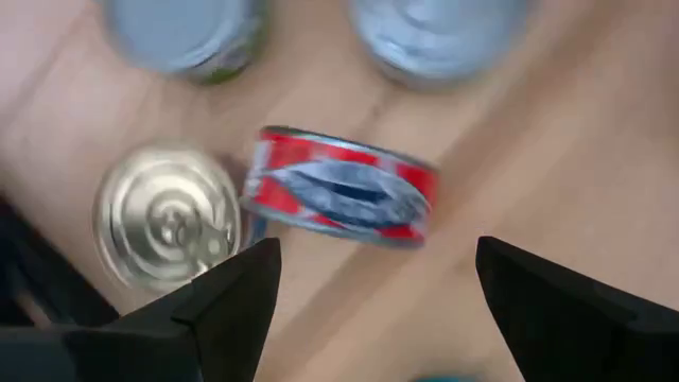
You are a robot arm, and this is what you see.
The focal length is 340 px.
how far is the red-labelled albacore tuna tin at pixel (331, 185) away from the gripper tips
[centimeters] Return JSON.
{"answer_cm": 3.0}
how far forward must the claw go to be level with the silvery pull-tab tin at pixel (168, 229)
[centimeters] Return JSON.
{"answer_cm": 7.0}
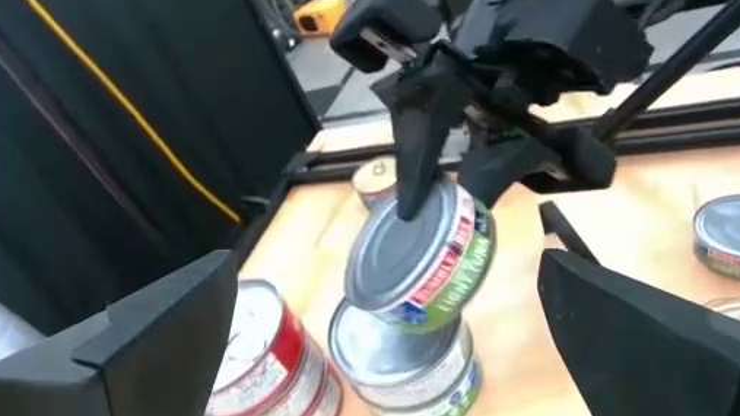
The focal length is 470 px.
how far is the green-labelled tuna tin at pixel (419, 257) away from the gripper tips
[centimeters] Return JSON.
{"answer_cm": 12.6}
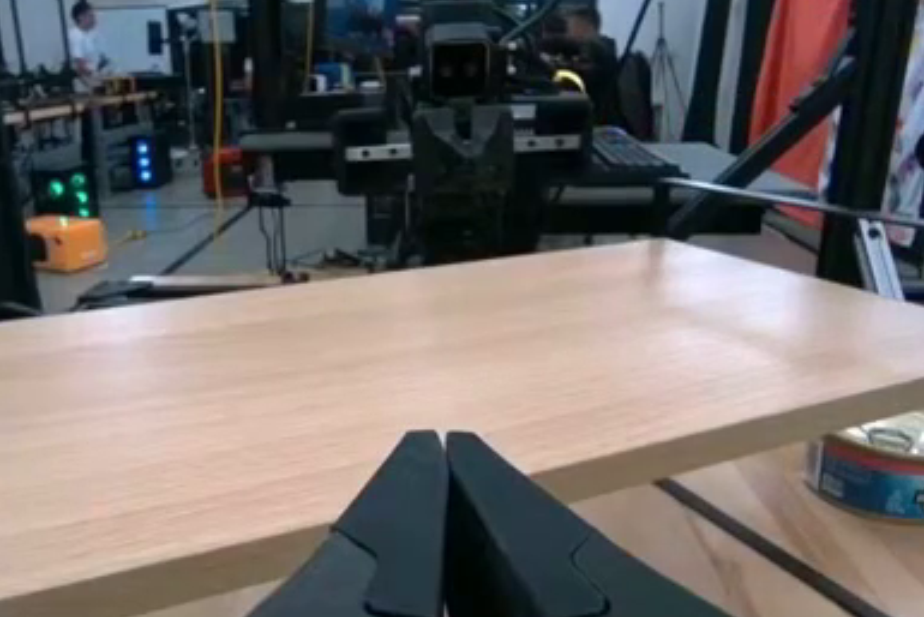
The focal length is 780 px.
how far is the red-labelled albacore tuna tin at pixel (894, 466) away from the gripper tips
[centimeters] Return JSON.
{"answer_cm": 42.6}
